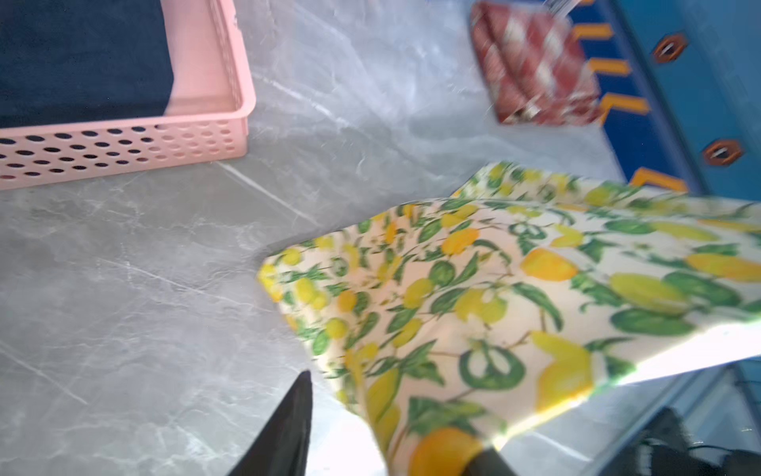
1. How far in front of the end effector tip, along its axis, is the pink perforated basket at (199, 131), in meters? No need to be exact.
0.18 m
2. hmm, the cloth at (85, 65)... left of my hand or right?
left
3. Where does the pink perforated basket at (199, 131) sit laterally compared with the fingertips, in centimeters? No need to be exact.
14 cm left
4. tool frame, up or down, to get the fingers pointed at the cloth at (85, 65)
up
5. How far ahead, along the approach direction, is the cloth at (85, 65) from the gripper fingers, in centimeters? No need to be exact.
21 cm
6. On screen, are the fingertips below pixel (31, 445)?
no
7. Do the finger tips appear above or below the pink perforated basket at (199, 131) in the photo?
below
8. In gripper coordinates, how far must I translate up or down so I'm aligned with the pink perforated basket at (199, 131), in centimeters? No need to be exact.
6 cm up
